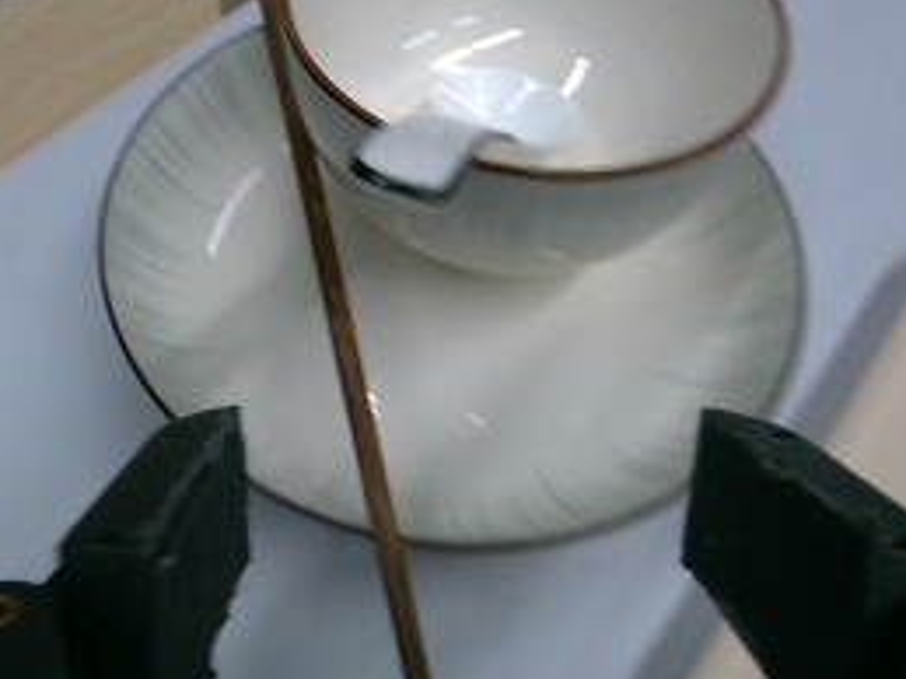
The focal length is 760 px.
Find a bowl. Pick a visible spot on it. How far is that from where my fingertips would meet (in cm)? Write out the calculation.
Where the fingertips would meet: at (467, 463), depth ≈ 11.4 cm
Bowl: at (655, 68), depth ≈ 20.2 cm
Forward = object depth − fingertip depth = 20.2 − 11.4 = 8.8 cm
Right of the fingertips ≈ 5.8 cm
Down from the fingertips ≈ -10.0 cm
Straight-line distance = √(forward² + right² + down²) = √(8.8² + 5.8² + (-10.0)²) = 14.5 cm
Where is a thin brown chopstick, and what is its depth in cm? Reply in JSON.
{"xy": [414, 631], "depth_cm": 17.9}
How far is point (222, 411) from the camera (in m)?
0.096
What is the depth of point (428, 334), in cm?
21.3
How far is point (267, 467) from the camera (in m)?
0.180
